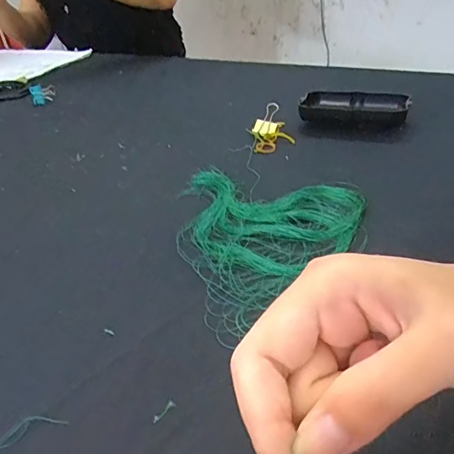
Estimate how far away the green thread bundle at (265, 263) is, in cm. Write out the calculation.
Opposite edges: (176, 238), (354, 238)
Physical size ≈ 13.7 cm
Size in the image = 354 - 176 = 178 px
Focal length ≈ 440 px
Distance = focal length · physical size / size in the image = 440 · 13.7 / 178 = 33.9 cm
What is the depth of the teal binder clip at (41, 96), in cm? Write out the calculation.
Opposite edges: (29, 92), (55, 92)
Physical size ≈ 3.8 cm
Size in the image = 55 - 29 = 26 px
Distance = focal length · physical size / size in the image = 440 · 3.8 / 26 = 64.3 cm
